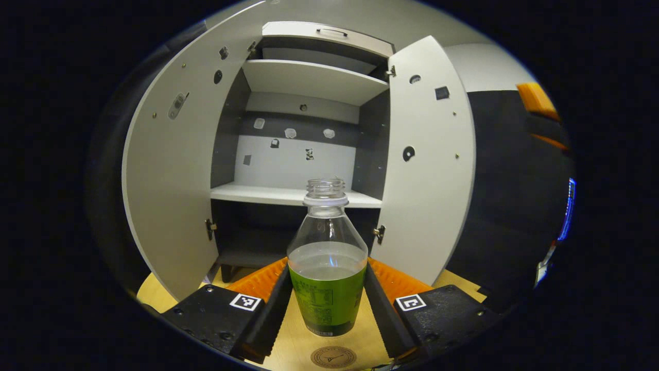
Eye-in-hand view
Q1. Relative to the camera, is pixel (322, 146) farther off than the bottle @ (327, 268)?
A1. Yes.

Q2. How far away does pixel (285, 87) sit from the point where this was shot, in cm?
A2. 50.9 centimetres from the camera.

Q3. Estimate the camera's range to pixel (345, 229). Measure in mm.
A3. Depth: 117 millimetres.

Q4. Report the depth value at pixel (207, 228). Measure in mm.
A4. 286 millimetres or so.

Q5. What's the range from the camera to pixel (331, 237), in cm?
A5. Looks like 11.0 centimetres.

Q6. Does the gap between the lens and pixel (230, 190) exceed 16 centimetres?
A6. Yes.

